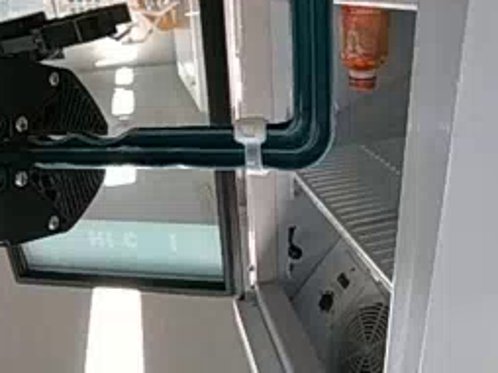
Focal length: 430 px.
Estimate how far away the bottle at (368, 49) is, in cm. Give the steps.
Real span ≈ 5.9 cm
Opposite edges: (342, 49), (387, 49)
Apparent span = 387 - 342 = 45 px
Depth = focal length · real span / apparent span = 430 · 5.9 / 45 = 56.4 cm
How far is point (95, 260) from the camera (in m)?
0.956
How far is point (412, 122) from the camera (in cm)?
26.3
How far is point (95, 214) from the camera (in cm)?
92.5
